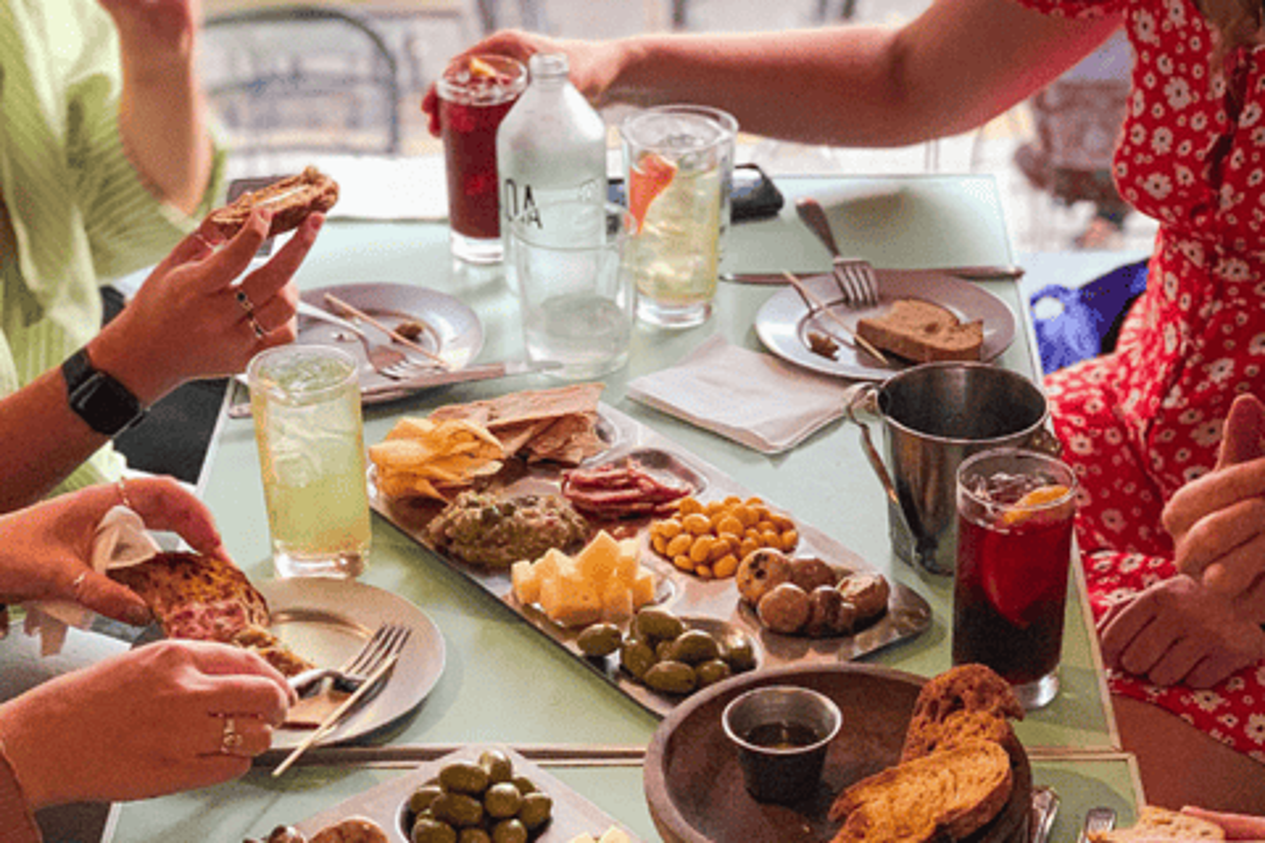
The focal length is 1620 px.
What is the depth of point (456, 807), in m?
1.101
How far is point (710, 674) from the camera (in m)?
1.252
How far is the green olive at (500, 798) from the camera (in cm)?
110.3
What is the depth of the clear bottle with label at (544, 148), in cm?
192.9
